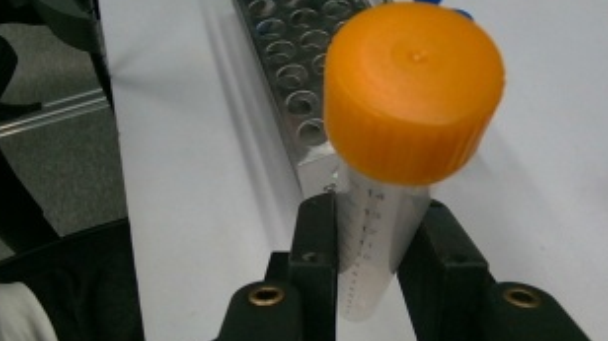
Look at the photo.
1. Let's figure out how wide the orange cap at [413, 62] is. Roughly is fine.
2cm
2. If I'm looking through this camera, how far away is the orange cap at [413, 62]? Roughly is fine.
5cm
